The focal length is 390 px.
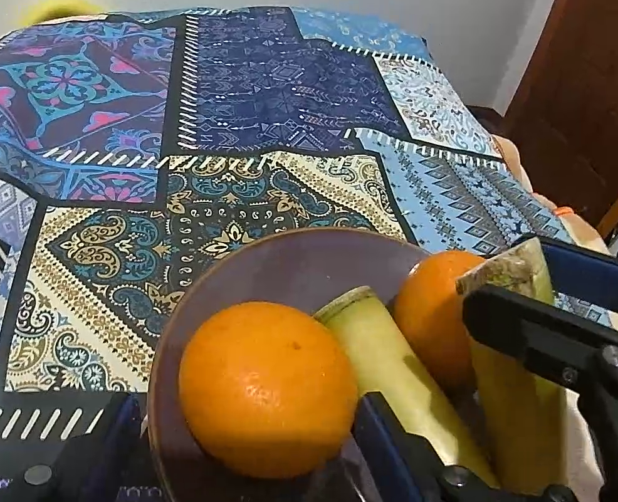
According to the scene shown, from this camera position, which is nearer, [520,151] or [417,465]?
[417,465]

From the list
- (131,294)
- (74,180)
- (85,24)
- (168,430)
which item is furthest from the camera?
(85,24)

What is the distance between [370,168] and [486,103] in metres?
2.092

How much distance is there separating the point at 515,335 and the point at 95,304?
171mm

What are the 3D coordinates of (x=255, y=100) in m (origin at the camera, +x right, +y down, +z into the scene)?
(-0.042, -0.130, 0.312)

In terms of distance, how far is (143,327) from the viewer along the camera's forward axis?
0.162 metres

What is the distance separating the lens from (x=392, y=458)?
0.264ft

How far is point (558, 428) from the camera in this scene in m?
0.103

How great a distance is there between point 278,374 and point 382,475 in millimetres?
41

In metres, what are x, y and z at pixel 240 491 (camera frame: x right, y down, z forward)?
(-0.022, 0.086, 0.117)

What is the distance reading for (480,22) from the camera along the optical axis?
144.9 centimetres

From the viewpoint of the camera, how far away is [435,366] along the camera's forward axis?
0.151m

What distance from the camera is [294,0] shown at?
108.5 centimetres

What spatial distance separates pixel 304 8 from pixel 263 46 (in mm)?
122

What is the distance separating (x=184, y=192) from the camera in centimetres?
23.4

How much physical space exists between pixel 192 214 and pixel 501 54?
2.099 m

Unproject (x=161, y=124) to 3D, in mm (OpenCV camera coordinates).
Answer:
(-110, -101, 271)

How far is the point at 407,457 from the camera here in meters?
0.078

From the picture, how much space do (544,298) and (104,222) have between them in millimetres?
213

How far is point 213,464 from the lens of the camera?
0.392ft

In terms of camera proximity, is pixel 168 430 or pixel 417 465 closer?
pixel 417 465

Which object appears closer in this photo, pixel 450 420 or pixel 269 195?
pixel 450 420

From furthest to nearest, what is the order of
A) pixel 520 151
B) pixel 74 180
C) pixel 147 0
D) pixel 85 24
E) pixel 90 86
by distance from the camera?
pixel 520 151 → pixel 147 0 → pixel 85 24 → pixel 90 86 → pixel 74 180
